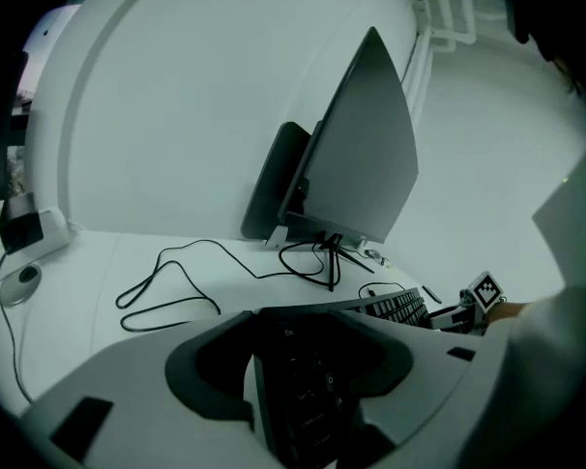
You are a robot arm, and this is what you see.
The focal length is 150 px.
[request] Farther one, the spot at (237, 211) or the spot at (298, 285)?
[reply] The spot at (237, 211)
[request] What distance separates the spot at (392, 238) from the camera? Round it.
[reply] 89 centimetres
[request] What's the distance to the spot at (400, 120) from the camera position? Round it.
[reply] 24 centimetres
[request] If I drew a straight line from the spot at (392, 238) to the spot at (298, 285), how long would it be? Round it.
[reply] 92 centimetres
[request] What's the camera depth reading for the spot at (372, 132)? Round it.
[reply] 21 centimetres
